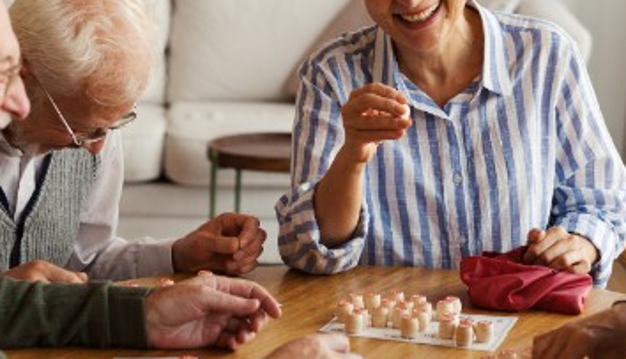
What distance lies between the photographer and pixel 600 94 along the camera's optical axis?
19.9 ft

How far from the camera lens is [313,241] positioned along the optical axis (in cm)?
253

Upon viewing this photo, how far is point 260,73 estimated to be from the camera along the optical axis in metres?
5.55

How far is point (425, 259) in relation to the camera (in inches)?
107

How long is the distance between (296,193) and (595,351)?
2.40 ft

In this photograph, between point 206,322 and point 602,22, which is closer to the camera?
point 206,322

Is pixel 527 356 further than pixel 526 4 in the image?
No

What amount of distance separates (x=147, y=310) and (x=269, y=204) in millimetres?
2965

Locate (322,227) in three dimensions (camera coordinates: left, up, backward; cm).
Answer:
(-2, -7, -256)

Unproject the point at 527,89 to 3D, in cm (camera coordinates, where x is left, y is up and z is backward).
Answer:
(-36, 15, -272)

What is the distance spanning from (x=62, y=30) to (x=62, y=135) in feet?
0.55

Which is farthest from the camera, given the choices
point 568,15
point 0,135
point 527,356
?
point 568,15

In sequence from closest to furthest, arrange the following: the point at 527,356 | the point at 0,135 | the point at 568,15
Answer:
the point at 527,356 < the point at 0,135 < the point at 568,15

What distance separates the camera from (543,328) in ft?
7.50

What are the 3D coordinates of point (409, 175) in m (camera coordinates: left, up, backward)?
(-0.16, 0.01, -2.70)

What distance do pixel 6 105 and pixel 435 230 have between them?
974 millimetres

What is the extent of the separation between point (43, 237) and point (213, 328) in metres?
0.56

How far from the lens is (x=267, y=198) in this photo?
5.12 meters

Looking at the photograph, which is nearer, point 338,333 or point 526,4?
point 338,333

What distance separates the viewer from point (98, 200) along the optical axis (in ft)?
9.05

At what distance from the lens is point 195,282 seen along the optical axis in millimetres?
2184

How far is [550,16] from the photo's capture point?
530 centimetres

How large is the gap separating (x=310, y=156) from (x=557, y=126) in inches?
16.6
